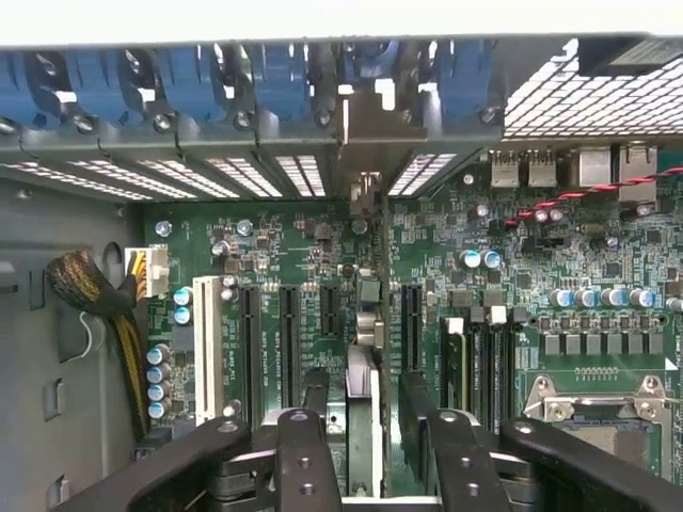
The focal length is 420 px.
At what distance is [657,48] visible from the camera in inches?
2.87

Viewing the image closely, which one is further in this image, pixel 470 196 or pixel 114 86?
pixel 470 196

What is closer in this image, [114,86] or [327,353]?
[114,86]

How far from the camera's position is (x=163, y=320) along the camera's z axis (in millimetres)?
215

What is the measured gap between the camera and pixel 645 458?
21.2 centimetres

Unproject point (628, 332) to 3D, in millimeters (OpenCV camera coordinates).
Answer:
(146, 36, 211)

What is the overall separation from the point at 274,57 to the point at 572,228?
185 mm

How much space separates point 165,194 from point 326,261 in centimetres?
8.1

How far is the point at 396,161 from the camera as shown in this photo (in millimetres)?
127

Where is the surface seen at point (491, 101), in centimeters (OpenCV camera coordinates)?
(3.7, -3.9, 10.2)

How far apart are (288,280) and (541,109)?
13.4cm

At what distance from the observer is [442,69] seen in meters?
0.091

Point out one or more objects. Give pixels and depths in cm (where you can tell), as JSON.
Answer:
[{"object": "gpu", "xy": [363, 415]}, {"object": "motherboard", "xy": [512, 266], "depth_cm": 21.3}]

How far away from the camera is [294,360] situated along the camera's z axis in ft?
0.694

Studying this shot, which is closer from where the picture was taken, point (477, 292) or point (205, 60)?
point (205, 60)

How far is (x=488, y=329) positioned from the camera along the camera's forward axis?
20.7 cm

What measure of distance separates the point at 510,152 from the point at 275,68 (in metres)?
0.143

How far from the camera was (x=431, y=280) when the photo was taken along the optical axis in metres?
0.213
